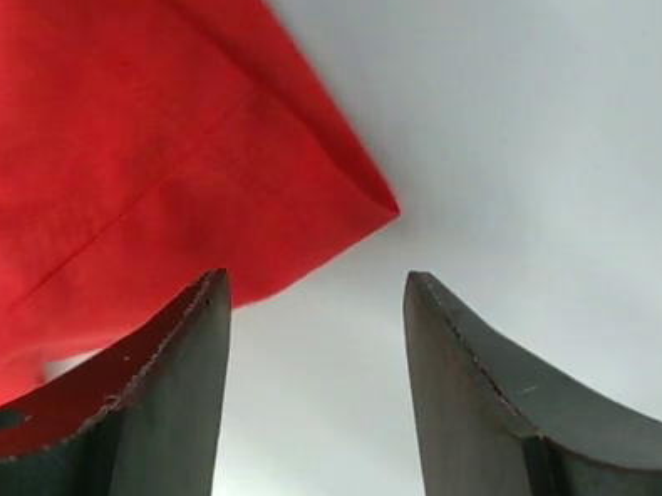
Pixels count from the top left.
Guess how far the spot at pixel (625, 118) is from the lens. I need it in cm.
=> 13.9 centimeters.
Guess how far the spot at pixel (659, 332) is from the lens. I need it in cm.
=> 16.3 centimeters.
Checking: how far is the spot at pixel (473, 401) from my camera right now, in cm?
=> 9.0 centimeters.
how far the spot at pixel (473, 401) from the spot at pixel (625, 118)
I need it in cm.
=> 8.0 centimeters.
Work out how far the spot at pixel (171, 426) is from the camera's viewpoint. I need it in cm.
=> 9.8 centimeters.
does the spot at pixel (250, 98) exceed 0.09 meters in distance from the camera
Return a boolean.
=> True
